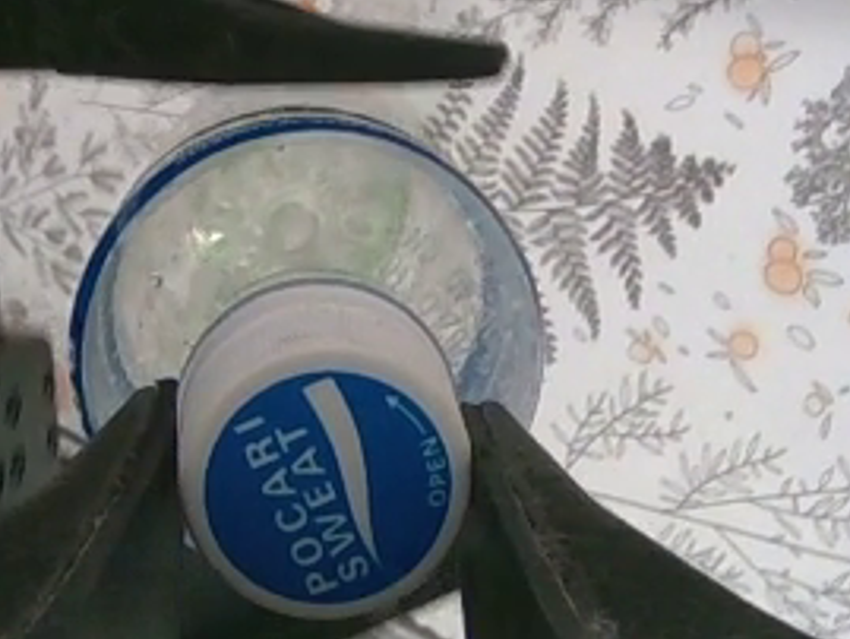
1. Estimate the blue-topped cap's real width, not how big it looks in the image. Measure in mm.
29 mm.
2. Camera distance of the blue-topped cap? Measure in mm.
123 mm.
